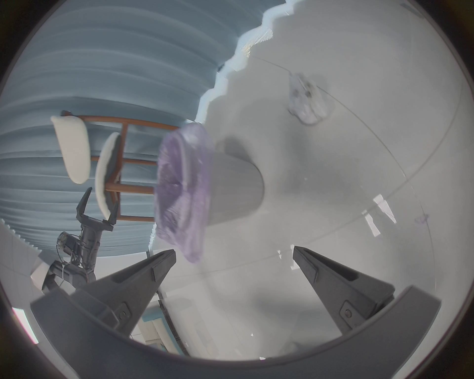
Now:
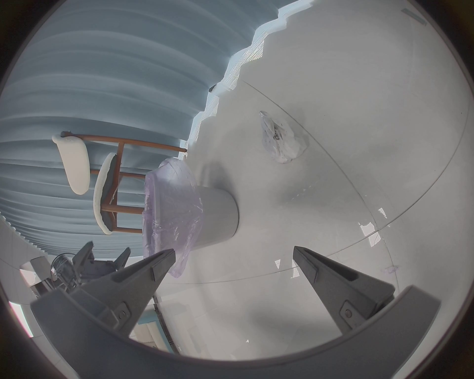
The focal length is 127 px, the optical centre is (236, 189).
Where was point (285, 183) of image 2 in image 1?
[315, 144]
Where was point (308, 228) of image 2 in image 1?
[344, 185]
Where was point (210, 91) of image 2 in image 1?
[218, 71]
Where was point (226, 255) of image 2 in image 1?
[247, 233]
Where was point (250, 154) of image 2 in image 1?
[272, 121]
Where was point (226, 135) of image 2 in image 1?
[241, 108]
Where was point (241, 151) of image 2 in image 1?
[262, 119]
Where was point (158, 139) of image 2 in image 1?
[163, 120]
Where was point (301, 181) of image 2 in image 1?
[332, 141]
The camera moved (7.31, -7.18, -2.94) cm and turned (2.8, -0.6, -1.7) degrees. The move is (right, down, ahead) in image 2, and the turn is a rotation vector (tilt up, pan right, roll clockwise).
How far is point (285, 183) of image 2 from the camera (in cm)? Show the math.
Same point in image 1: (315, 144)
Lens distortion: too large to triangulate
Depth by eye: about 28.7 cm
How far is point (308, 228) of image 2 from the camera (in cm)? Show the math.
Same point in image 1: (344, 185)
Lens distortion: too large to triangulate
Depth by eye: about 23.9 cm
